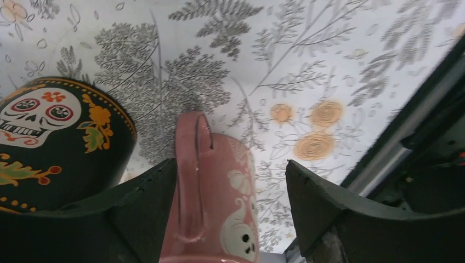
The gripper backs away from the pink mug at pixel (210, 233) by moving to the right.
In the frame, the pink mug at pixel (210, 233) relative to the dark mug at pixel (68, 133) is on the right.
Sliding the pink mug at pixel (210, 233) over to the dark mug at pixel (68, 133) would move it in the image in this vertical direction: up.
